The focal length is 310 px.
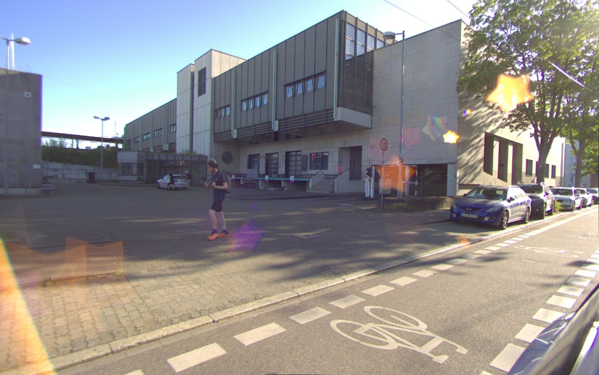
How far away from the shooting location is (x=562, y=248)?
24.6 feet

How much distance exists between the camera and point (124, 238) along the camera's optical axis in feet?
21.5

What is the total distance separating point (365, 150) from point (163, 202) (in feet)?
54.3

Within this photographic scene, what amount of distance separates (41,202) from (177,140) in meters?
35.4

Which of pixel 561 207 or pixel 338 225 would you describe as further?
pixel 561 207

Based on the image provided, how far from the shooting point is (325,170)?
2943cm

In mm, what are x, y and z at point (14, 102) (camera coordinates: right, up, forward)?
(-15567, 4342, 17167)

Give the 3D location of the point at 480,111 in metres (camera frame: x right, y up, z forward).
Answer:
(13.46, 5.09, 22.49)

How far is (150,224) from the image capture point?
28.3 feet

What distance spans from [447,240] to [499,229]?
3.62 m

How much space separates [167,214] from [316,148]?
2120 cm

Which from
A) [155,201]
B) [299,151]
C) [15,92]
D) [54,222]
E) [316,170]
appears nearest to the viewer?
[54,222]

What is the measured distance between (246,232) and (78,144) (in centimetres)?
8630

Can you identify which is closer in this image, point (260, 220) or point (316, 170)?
point (260, 220)

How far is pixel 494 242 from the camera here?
8.27m

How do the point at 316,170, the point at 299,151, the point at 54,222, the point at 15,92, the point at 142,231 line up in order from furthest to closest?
the point at 299,151 > the point at 316,170 > the point at 15,92 > the point at 54,222 > the point at 142,231

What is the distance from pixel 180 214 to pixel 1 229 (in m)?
4.82

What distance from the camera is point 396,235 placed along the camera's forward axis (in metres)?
8.59

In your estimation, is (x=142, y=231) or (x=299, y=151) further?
(x=299, y=151)

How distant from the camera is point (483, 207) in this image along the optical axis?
1072 centimetres

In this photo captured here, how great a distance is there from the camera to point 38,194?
1722cm

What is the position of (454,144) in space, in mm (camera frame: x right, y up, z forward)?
(10505, 2510, 20449)

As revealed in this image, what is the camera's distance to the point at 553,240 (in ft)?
28.3
